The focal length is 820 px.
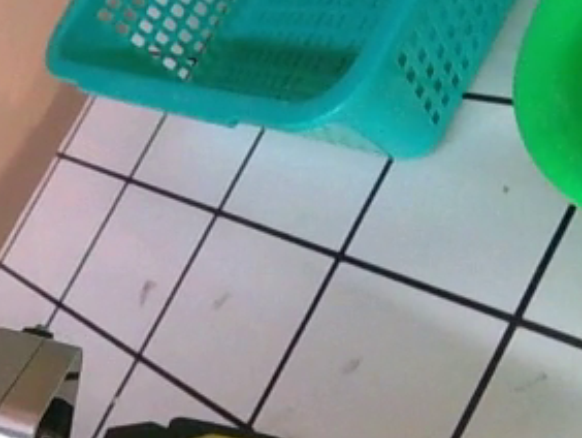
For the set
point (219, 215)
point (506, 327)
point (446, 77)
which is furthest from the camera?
point (219, 215)

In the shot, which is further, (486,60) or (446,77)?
(486,60)

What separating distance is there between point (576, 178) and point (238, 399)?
0.22m

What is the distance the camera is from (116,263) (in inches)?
21.05

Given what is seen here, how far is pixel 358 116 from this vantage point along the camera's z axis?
0.36m

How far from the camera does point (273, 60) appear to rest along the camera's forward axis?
0.53m

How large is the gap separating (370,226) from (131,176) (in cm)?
21.0

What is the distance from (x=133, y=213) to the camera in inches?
21.58

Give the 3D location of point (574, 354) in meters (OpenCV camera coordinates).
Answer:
(0.110, 0.054, 0.345)

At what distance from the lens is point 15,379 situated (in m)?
0.17

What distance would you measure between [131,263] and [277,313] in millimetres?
132

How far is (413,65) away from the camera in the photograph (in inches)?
14.72

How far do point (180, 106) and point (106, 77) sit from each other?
2.85 inches

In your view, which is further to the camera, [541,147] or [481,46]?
[481,46]

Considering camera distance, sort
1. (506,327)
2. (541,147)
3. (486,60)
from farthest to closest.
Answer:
(486,60)
(506,327)
(541,147)

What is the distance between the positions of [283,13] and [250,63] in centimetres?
3.9

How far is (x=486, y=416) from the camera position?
0.35 meters

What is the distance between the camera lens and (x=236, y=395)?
42.8cm

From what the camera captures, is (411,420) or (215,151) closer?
(411,420)

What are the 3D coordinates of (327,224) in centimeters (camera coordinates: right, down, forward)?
(1.8, 0.3, 44.6)

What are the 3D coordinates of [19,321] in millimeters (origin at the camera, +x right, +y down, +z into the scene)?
(-196, 74, 569)

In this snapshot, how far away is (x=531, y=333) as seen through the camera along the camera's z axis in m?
0.36

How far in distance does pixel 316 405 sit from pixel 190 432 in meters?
0.14
